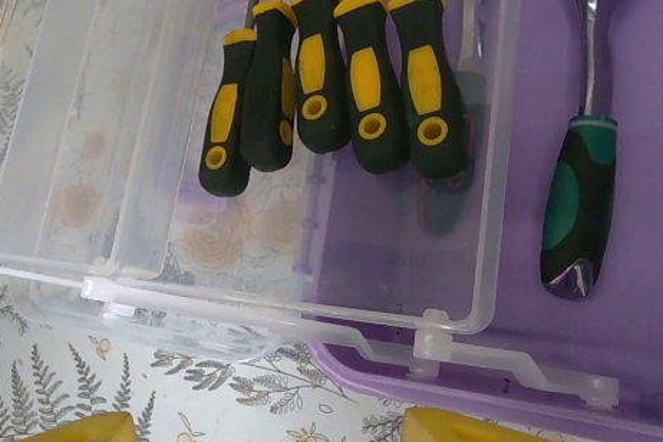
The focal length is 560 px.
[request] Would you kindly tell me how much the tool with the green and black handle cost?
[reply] I'm sorry, but I can't tell its price from the photo.
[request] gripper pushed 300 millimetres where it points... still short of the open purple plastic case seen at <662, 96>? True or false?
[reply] False
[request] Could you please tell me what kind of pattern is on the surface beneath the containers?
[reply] It has a botanical pattern with fern-like leaves and sprigs on a pale background.
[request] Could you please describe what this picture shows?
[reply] Several hand tools with dark handles lie in a clear plastic container and a purple tray, which rest on a surface with a printed plant design.
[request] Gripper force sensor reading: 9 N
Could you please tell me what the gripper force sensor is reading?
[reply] The gripper force sensor is reading 9 N.
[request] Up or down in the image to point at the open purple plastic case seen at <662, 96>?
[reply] Up
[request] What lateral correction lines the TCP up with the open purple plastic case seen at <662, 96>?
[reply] Right by 150 millimetres
